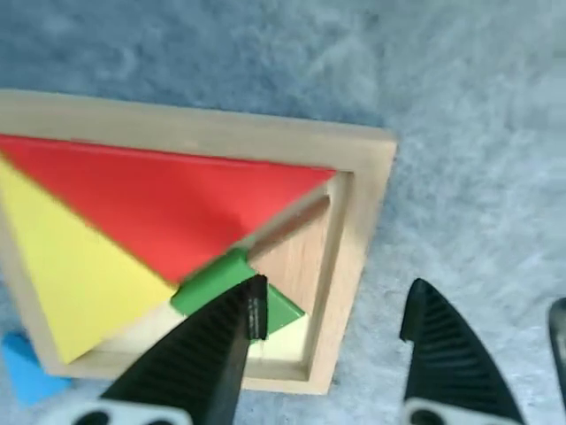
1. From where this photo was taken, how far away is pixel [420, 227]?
~133 mm.
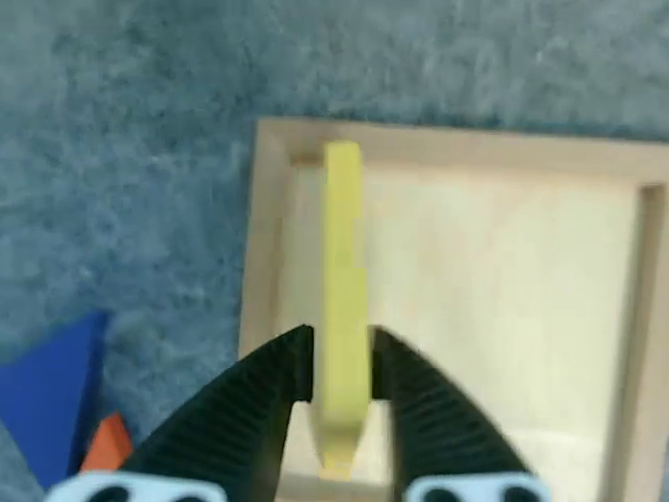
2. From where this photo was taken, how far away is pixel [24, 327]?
~153 mm.
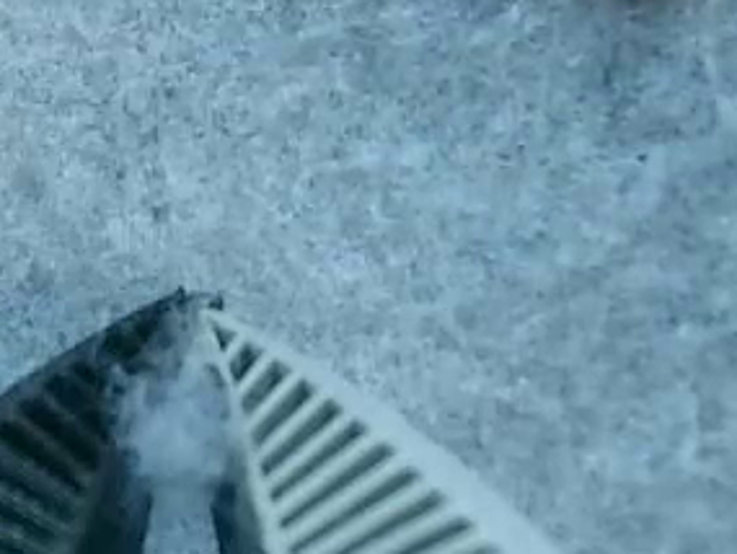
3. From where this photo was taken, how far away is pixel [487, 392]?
~135 mm.
